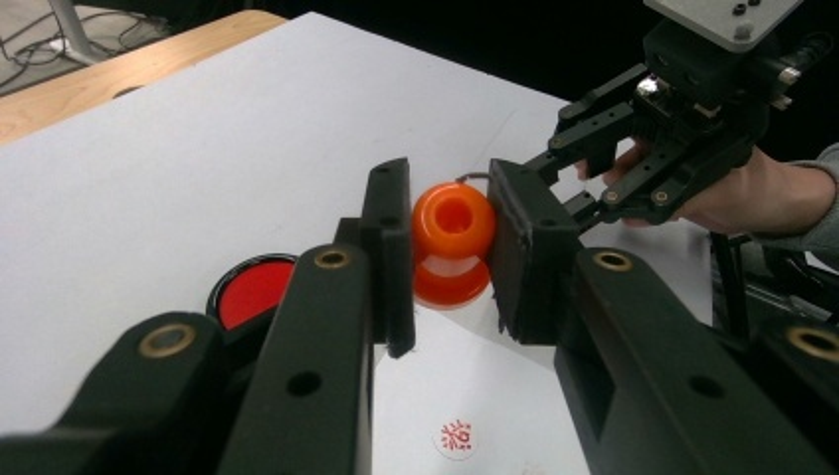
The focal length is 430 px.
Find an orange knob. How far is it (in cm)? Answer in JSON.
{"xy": [452, 220], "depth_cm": 10.4}
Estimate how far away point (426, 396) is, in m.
0.225
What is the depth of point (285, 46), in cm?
47.5
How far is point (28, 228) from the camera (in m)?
0.261
